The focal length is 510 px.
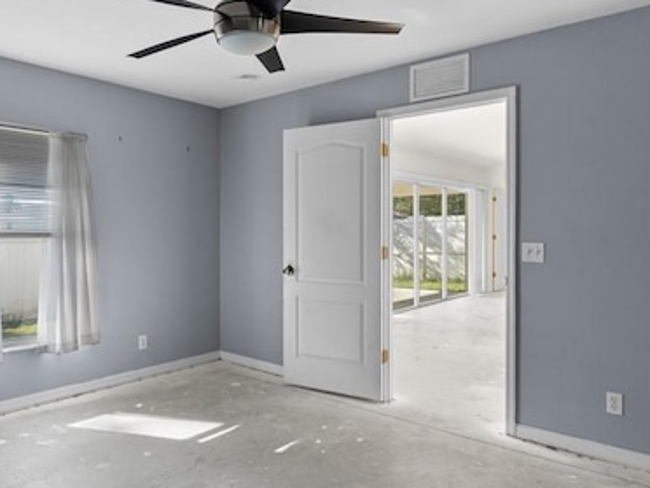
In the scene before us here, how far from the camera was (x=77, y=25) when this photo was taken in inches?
114

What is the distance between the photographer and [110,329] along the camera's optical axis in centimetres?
416

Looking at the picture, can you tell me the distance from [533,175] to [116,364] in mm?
3494

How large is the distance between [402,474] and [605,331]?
144 centimetres

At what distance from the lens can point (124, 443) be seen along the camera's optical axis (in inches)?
120

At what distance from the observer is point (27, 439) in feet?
9.88

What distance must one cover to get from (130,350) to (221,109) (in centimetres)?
252

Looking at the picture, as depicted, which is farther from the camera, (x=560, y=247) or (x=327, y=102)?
(x=327, y=102)

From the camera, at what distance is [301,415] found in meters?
3.69

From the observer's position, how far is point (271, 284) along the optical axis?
4.76 m

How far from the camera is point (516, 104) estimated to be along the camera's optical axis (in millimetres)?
3470

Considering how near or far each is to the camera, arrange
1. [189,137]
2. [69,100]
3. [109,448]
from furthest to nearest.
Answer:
[189,137] > [69,100] > [109,448]

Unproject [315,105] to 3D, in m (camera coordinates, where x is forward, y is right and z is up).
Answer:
(4.45, -0.11, 1.20)

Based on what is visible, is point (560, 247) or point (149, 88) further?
point (149, 88)

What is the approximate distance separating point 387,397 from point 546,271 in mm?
1486

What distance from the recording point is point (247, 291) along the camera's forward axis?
494cm

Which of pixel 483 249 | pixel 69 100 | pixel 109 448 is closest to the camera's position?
pixel 109 448

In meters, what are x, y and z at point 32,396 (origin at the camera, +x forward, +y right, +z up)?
(3.61, -2.21, -1.15)

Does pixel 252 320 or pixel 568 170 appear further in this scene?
pixel 252 320

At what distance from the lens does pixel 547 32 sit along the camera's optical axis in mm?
3363

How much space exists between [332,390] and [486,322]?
163 inches

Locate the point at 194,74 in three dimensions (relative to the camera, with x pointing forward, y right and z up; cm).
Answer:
(395, -105, 135)

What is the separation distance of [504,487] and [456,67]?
8.57ft
